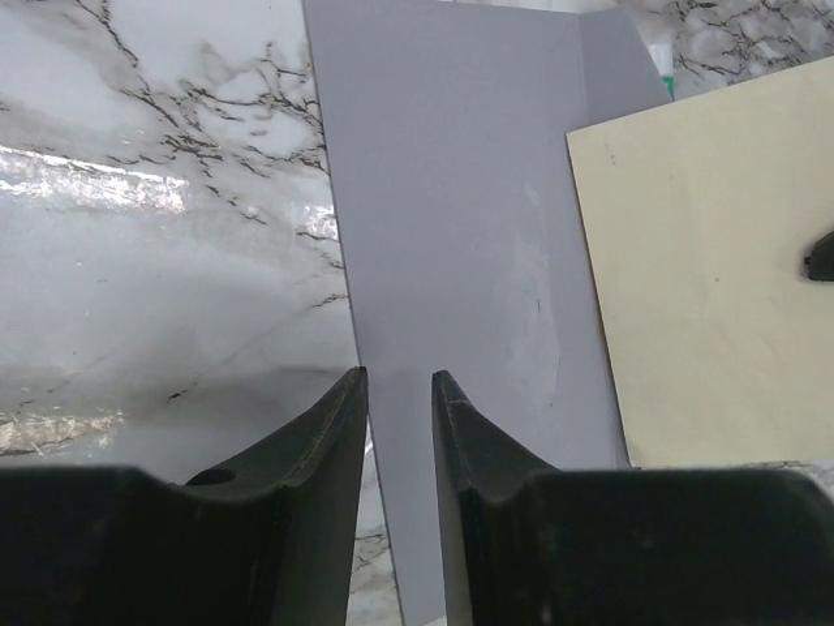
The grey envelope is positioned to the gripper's right.
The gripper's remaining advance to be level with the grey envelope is 90 millimeters.
